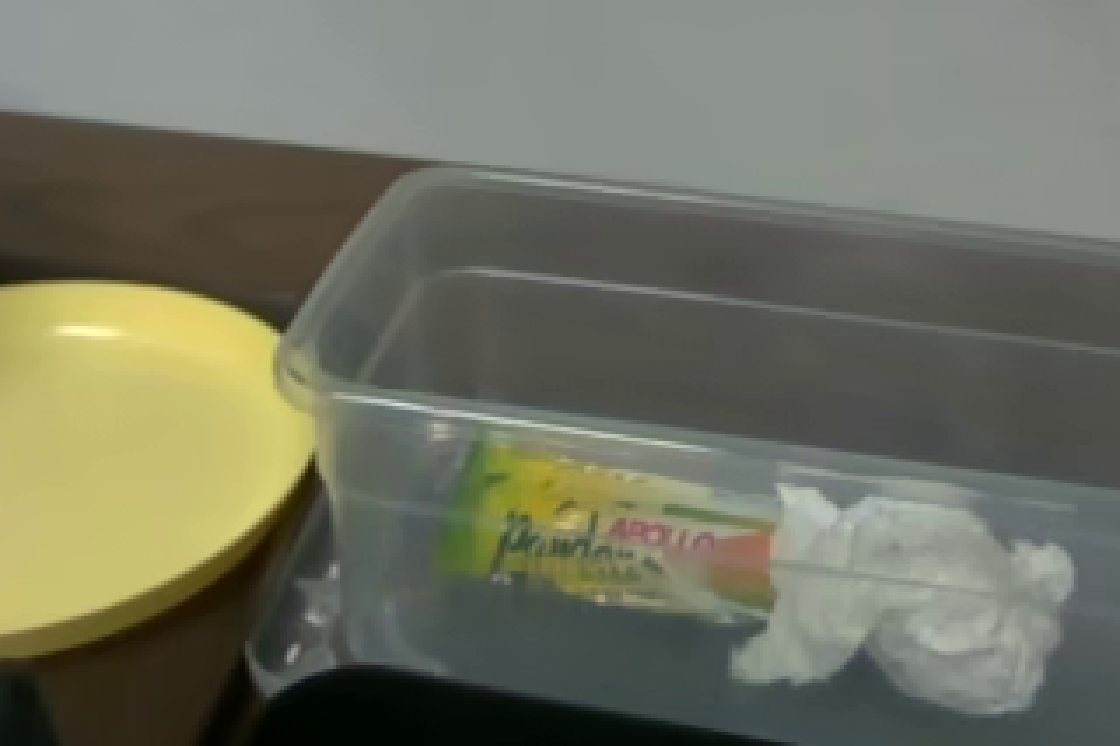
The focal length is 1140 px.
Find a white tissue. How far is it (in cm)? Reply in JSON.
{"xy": [901, 579], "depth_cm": 25.8}
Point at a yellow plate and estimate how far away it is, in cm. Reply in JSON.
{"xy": [8, 464], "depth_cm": 36.7}
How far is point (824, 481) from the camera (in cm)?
24.7
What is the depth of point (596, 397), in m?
0.380
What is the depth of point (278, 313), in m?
0.464
